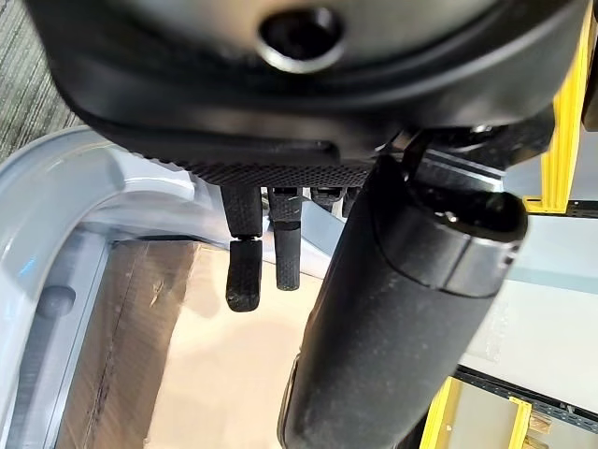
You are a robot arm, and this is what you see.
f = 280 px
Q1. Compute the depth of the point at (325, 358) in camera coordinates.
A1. 8.1 cm or so.

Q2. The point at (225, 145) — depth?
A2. Somewhere near 6.2 cm.

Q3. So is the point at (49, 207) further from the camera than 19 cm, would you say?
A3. no

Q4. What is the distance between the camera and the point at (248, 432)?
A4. The point at (248, 432) sits about 27.2 cm away.

